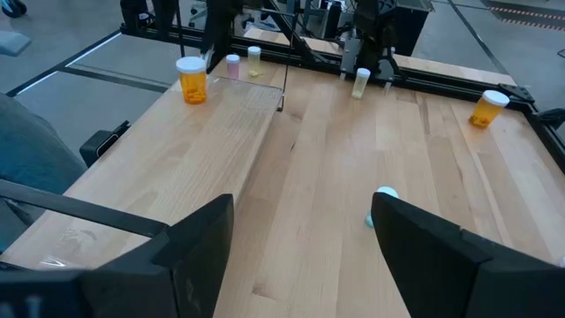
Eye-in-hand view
- Tell me the distance from the camera to the white cap at (191, 64).
- Seen from the camera, the white cap at (191, 64) lies at a depth of 45 cm.
- on the wrist cam picture how far up or down is the white cap at (191, 64) from where the fingers aim
- Aligning the fingers with the white cap at (191, 64), as seen in the wrist camera, takes a vertical move of 4 cm up.
- Which way to the white cap at (191, 64) from the tool tip, left or right?
- To grasp the white cap at (191, 64), the jaws have to slide left.
